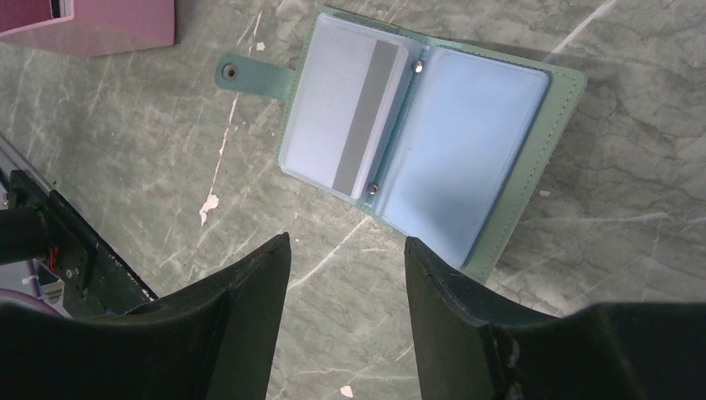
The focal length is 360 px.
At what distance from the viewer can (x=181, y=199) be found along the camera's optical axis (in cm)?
31.3

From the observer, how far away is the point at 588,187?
0.164 metres

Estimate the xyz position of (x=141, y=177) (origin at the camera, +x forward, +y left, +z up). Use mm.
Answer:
(339, 206, 20)

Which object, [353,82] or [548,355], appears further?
[353,82]

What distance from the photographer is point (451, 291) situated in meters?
0.087

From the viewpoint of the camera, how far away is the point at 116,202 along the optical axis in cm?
36.7

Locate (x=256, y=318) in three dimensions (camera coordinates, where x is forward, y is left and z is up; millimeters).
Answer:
(99, 29, -33)

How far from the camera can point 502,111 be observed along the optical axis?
15.4 centimetres

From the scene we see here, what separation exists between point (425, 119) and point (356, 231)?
3.28 inches

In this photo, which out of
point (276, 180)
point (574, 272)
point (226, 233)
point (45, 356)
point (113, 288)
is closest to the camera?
point (45, 356)

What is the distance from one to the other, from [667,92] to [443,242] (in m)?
0.112

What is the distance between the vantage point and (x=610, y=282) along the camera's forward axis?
164 mm

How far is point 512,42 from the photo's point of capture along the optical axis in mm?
172

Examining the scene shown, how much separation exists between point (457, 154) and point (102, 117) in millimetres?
365

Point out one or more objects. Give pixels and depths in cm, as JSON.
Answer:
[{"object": "light-blue card holder", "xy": [466, 142], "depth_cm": 16.8}, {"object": "striped card", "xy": [350, 117], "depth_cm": 20.2}, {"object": "pink box", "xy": [108, 34], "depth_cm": 26.3}]

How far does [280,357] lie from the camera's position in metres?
0.275

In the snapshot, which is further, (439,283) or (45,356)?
(439,283)

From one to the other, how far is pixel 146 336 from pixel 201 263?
0.283m
